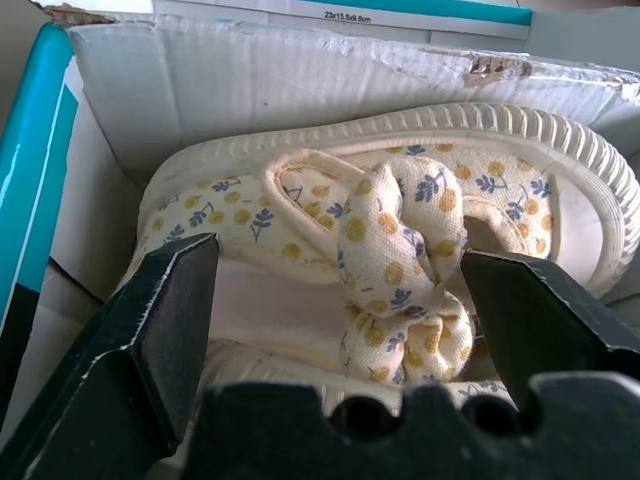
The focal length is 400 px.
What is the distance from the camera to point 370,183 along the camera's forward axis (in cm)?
9.4

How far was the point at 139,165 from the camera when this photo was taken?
0.161 metres

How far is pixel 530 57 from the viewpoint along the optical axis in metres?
0.135

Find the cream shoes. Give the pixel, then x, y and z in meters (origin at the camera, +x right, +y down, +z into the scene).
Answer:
(400, 241), at (0.019, 0.000, 0.090)

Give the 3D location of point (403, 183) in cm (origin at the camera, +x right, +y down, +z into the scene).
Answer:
(2.2, -1.4, 9.8)

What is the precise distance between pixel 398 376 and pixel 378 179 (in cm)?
5.1

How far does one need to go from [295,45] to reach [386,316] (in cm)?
8.7

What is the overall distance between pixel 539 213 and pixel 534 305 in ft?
0.220

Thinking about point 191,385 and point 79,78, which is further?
point 79,78

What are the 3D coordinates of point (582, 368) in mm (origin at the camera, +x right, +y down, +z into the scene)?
(42, 20, 62)

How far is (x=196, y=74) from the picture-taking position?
5.00 inches

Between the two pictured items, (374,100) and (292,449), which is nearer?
(292,449)

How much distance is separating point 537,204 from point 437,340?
6.2cm

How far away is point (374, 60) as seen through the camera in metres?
0.128

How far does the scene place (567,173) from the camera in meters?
0.126

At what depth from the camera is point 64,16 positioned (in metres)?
0.106

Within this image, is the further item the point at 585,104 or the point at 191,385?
the point at 585,104

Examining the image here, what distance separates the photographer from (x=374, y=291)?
9.1 centimetres
